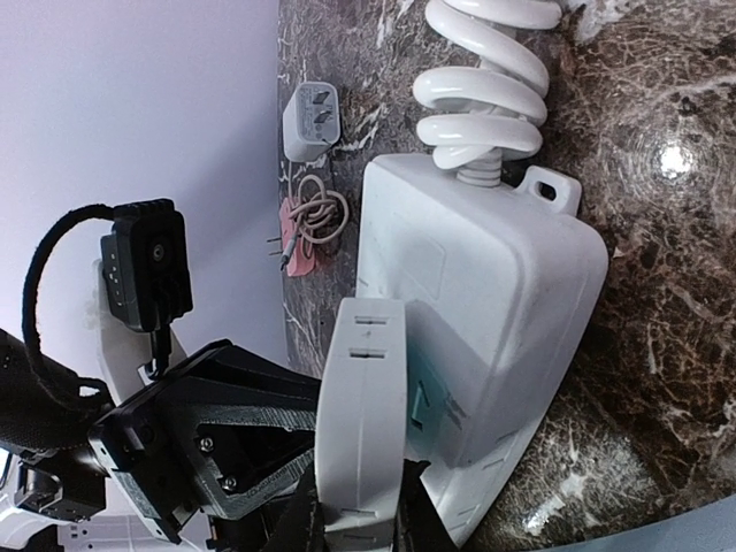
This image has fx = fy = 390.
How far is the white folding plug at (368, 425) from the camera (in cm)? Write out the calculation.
True size ~ 1.8 cm
Edge pixels: (316, 423), (405, 428)
Size in pixels = sqrt((405 - 316)**2 + (428 - 423)**2) = 89 px
Depth = focal length * true size / size in pixels = 390 * 1.8 / 89 = 7.9 cm
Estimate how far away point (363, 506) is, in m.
0.074
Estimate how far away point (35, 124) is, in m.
0.351
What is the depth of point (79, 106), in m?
0.368
